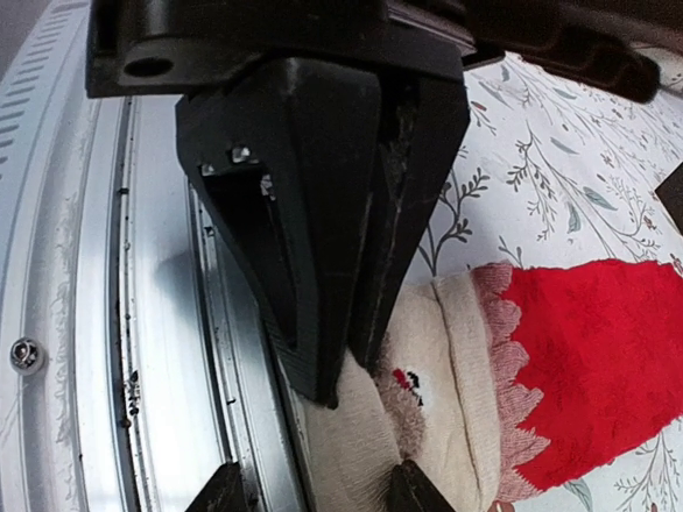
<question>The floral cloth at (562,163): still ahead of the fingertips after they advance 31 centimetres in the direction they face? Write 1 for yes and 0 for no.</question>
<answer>0</answer>
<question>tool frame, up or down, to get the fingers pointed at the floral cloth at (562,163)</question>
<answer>up</answer>
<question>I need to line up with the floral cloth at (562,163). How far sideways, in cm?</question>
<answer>15.7 centimetres right</answer>
